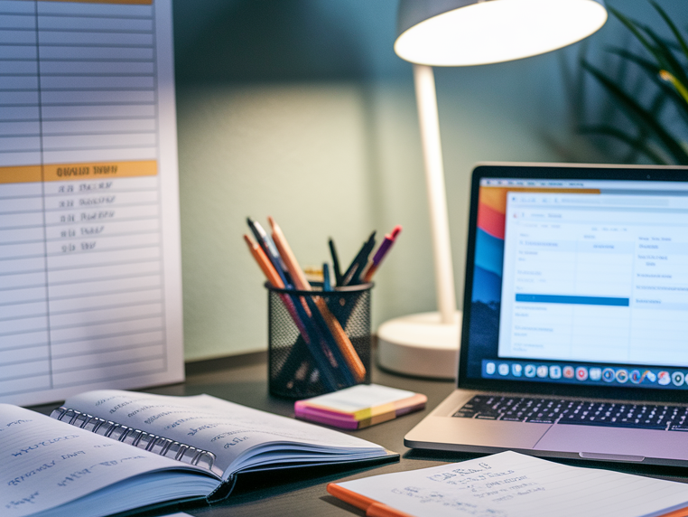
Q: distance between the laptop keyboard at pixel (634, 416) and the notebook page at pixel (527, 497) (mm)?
223
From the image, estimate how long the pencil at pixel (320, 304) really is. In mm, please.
172
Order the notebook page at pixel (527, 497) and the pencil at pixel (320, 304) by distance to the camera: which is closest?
notebook page
